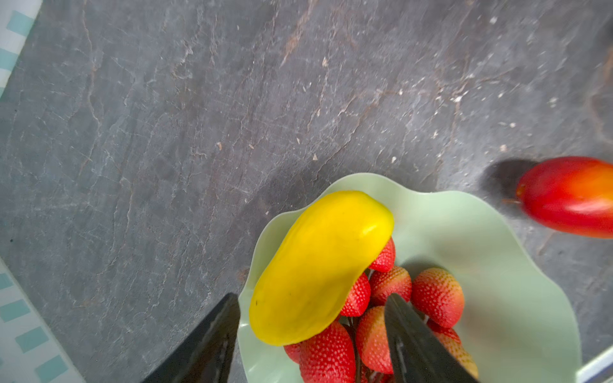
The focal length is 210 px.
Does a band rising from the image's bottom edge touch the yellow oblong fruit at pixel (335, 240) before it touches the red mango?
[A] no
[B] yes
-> [B] yes
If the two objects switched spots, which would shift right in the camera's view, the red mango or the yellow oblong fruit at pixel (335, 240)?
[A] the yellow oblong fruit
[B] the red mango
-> [A] the yellow oblong fruit
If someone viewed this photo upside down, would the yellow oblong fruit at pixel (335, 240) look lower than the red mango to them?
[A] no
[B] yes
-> [A] no
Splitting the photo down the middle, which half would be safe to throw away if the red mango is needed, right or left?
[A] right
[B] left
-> [B] left
